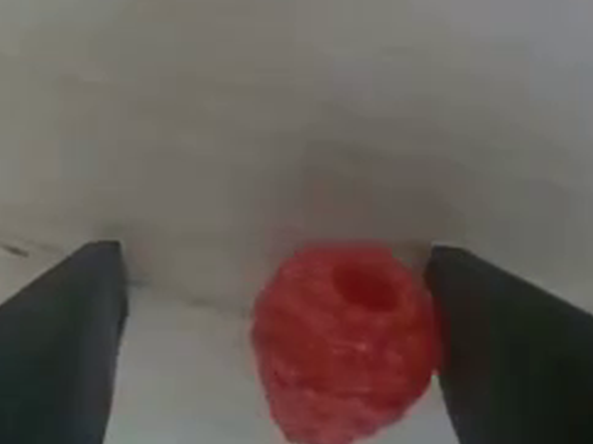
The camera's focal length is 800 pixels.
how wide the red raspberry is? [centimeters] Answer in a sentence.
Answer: A grasp on the red raspberry requires a jaw opening of about 2.1 cm.
